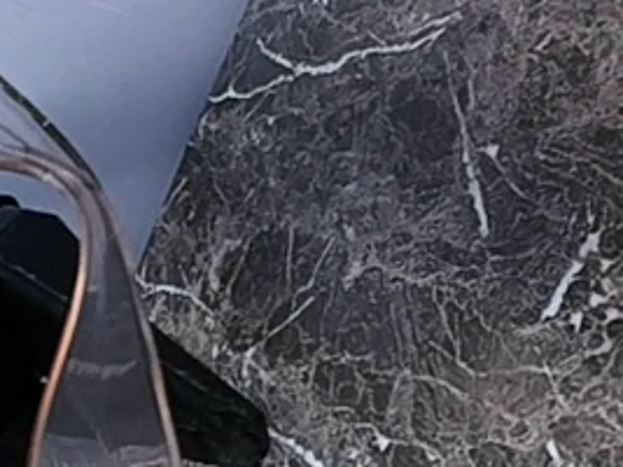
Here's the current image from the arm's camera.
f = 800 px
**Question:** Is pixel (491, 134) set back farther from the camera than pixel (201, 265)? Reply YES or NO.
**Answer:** NO

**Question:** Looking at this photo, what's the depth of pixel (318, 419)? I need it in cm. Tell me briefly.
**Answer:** The depth is 39.2 cm.

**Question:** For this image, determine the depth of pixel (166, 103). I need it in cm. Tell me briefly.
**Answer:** Somewhere near 68.2 cm.

